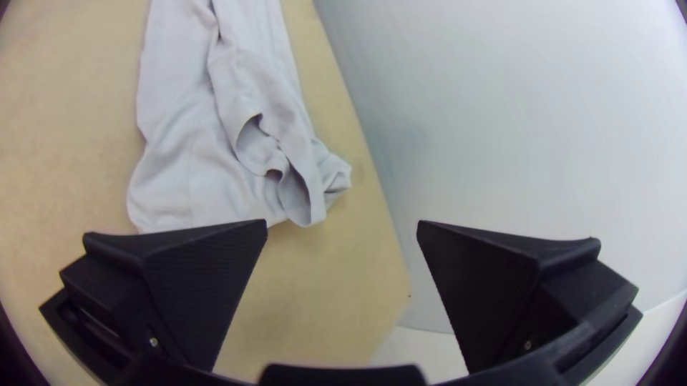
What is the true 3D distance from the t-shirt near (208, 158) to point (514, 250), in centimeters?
roughly 22.3 cm
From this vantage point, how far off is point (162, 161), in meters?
The camera is 0.174 m from point (162, 161).
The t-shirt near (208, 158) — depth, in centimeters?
Estimated at 19.6 cm.
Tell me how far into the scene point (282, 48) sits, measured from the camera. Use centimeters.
That's 31.7 cm.
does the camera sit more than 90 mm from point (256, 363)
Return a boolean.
True
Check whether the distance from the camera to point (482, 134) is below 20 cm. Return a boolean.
False
